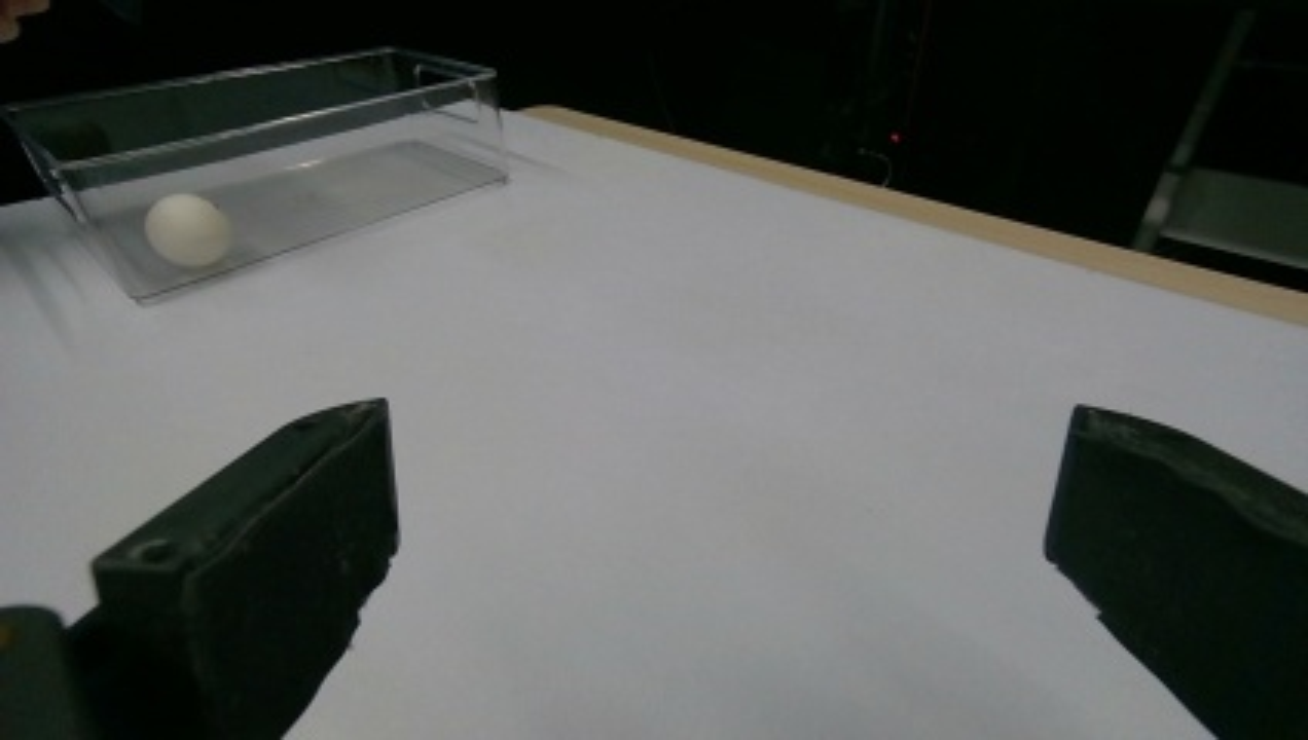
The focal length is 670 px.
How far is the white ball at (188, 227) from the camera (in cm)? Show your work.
Real span ≈ 4.0 cm
Endpoints: (188, 195), (188, 266)
Span in pixels = 266 − 195 = 71 px
Depth = focal length × real span / span in pixels = 670 × 4.0 / 71 = 37.7 cm
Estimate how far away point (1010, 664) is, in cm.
18.9
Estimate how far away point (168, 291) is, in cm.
37.6
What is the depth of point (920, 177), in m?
1.57
